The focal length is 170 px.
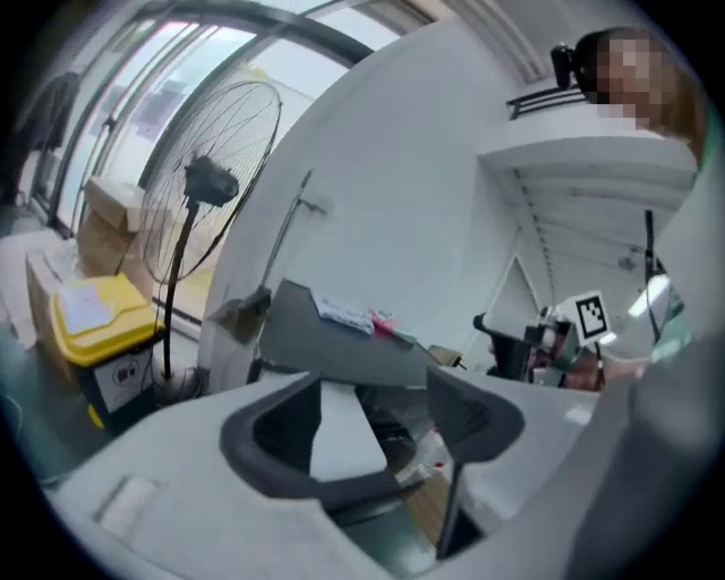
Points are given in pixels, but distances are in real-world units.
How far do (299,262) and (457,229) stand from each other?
3.791 feet

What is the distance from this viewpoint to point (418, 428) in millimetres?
406

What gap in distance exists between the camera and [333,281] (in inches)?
38.50

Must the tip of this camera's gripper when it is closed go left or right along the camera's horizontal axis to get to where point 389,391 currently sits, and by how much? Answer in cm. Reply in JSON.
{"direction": "right", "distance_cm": 3.3}

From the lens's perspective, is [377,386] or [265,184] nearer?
[377,386]

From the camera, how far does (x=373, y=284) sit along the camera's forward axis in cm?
108.0

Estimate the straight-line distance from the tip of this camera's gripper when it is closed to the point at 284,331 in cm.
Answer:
27.8

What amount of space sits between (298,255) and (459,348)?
6.066ft

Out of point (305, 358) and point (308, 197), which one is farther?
point (308, 197)

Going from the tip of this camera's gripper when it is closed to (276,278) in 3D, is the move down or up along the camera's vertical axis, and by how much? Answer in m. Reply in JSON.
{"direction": "up", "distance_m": 0.105}

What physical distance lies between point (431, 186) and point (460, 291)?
927mm

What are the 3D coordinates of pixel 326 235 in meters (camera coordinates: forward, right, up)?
(0.889, -0.226, 0.286)

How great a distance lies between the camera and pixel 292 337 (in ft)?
1.044

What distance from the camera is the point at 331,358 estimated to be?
0.314 meters

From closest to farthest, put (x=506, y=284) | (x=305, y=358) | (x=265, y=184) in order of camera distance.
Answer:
(x=305, y=358) → (x=265, y=184) → (x=506, y=284)

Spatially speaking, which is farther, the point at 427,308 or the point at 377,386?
the point at 427,308

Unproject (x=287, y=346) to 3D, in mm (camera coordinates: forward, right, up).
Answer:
(281, -146, -105)

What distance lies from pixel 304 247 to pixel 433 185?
93.3 cm

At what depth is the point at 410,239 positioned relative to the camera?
1.083 m

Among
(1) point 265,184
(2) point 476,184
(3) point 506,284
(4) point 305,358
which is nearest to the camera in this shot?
(4) point 305,358

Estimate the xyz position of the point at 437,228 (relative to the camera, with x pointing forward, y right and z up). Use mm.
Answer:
(1139, 494, 426)

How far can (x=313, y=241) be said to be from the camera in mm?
872

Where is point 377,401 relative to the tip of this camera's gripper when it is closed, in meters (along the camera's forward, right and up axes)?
(0.199, 0.010, -0.178)

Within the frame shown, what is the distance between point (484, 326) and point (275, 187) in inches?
38.31

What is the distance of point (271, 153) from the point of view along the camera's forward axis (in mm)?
645

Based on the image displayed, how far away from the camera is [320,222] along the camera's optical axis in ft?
2.810

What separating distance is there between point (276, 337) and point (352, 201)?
82.6 centimetres
